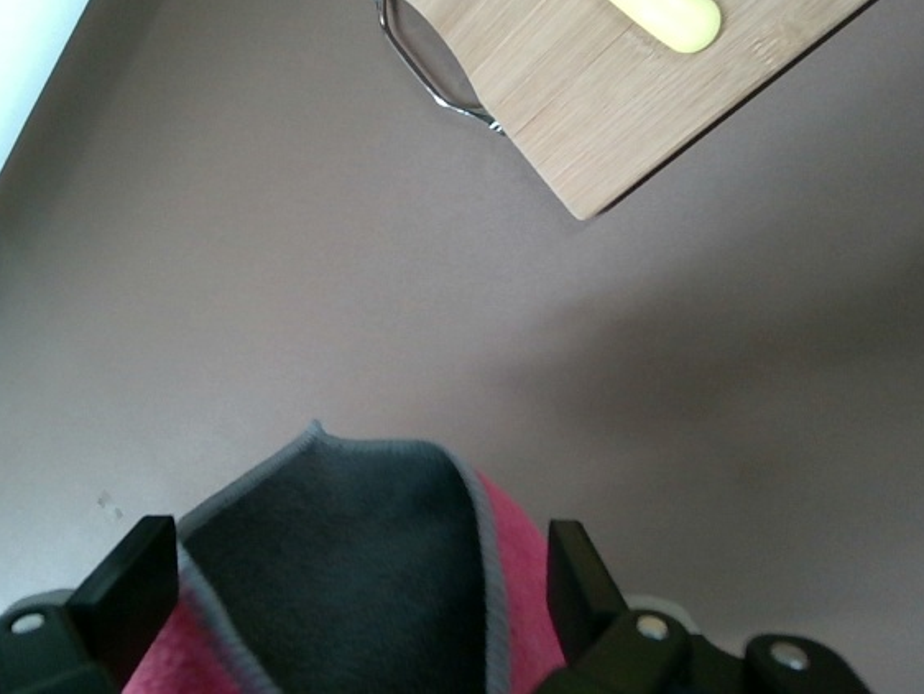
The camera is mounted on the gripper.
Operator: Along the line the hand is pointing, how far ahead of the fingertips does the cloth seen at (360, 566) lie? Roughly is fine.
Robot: 4 centimetres ahead.
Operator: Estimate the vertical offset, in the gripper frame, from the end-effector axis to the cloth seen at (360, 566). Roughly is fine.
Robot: You'd move 3 centimetres down.
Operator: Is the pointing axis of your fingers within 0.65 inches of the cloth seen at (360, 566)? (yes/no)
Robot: no
